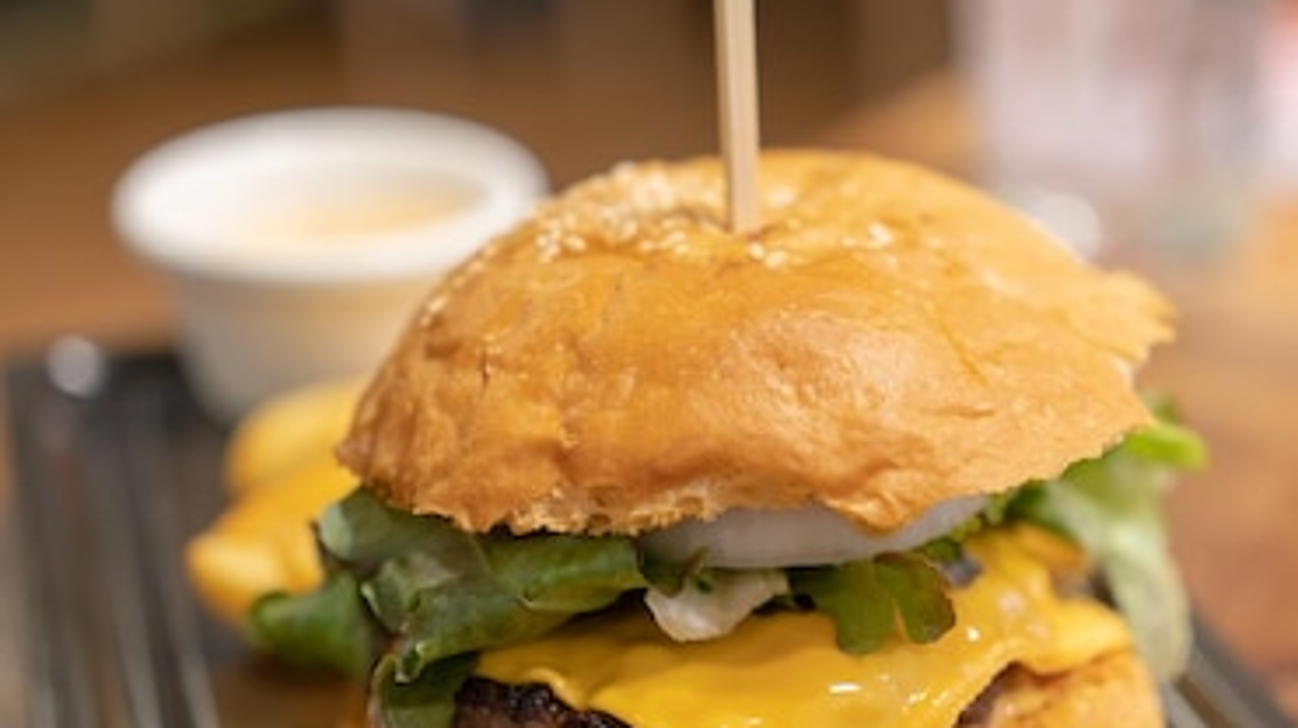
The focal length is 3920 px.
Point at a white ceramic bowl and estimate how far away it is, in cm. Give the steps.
Position in the image: (313, 236)
Endpoints: (173, 285), (537, 159)
Apparent size = √((537 − 173)² + (285 − 159)²) = 385 px
Physical size ≈ 7.0 cm
Distance = focal length × physical size ÷ apparent size = 3920 × 7.0 ÷ 385 = 71.3 cm
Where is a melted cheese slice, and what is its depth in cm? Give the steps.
Position in the image: (823, 694)
Endpoints: (488, 673), (1124, 645)
Apparent size = √((1124 − 488)² + (673 − 645)²) = 637 px
Physical size ≈ 8.0 cm
Distance = focal length × physical size ÷ apparent size = 3920 × 8.0 ÷ 637 = 49.2 cm
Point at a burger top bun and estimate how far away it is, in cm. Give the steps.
Position in the image: (753, 355)
Endpoints: (369, 390), (1166, 313)
Apparent size = √((1166 − 369)² + (390 − 313)²) = 801 px
Physical size ≈ 10.2 cm
Distance = focal length × physical size ÷ apparent size = 3920 × 10.2 ÷ 801 = 49.9 cm
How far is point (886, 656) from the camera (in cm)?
49.6
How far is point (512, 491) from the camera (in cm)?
49.0
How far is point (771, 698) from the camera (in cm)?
48.9
